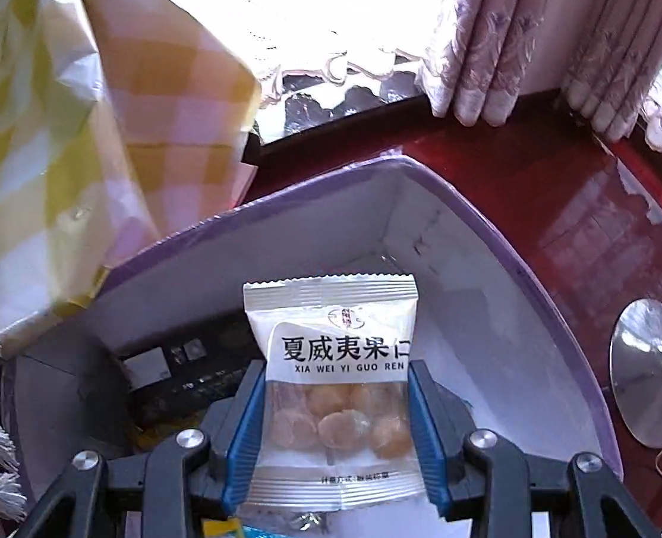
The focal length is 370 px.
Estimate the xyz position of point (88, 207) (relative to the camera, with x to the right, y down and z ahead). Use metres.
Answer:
(-0.131, -0.034, 0.166)

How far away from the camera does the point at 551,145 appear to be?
113.5 cm

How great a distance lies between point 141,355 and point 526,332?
262 mm

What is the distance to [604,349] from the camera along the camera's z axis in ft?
2.63

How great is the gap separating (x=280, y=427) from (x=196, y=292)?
6.18 inches

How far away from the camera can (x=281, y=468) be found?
0.323 feet

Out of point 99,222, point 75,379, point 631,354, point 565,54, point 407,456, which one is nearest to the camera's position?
point 407,456

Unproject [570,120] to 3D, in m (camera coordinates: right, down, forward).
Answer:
(0.976, -0.619, 1.183)

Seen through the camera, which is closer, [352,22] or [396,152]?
[352,22]

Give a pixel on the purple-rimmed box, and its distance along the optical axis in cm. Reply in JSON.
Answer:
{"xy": [488, 239], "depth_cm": 20.0}

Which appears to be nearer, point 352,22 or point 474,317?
point 474,317

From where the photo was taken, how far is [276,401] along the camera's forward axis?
0.346 ft

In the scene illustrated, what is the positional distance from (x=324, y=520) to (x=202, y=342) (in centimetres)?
15.6

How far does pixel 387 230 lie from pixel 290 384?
20.0 cm

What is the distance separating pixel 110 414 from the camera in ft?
0.74

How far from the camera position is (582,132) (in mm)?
1206

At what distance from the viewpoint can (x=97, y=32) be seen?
213mm

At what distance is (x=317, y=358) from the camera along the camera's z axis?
10.9 cm
